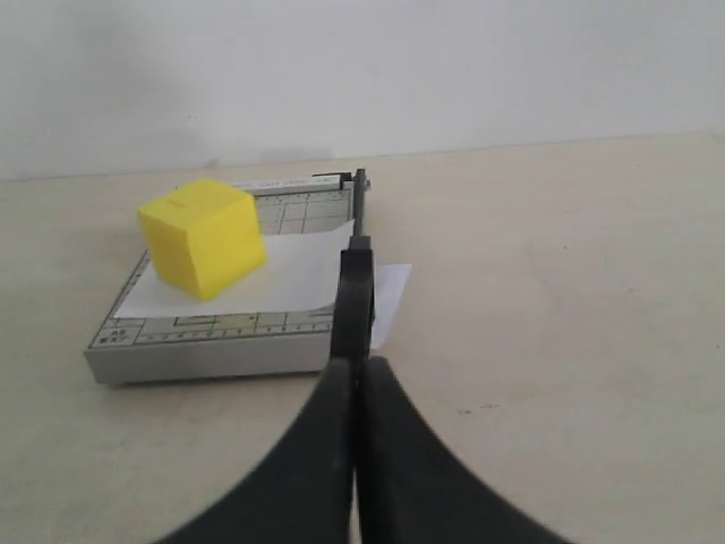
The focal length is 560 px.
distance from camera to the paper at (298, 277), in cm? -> roughly 42.3 cm
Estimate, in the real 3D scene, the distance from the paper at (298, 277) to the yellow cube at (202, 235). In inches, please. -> roughly 3.1 in
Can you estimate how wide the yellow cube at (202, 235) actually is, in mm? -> roughly 86 mm
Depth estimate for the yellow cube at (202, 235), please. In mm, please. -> roughly 388 mm
